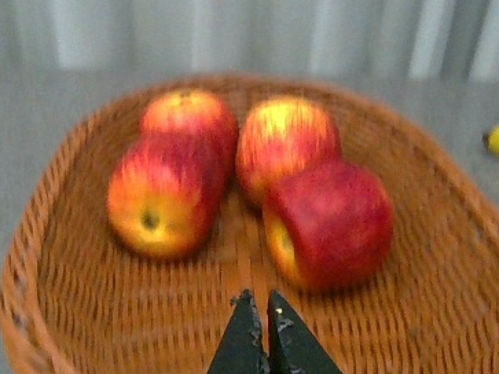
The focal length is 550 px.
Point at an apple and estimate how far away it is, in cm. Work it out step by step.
Position in the image: (327, 213)
Opposite edges: (269, 251), (391, 200)
Size in pixels = √((391 − 269)² + (251 − 200)²) = 132 px
Real size ≈ 7.1 cm
Depth = focal length × real size / size in pixels = 550 × 7.1 / 132 = 29.6 cm
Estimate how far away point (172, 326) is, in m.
0.28
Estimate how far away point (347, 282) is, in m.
0.29
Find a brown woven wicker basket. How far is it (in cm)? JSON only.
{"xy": [450, 341], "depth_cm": 25.5}
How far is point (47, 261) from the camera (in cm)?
25.8
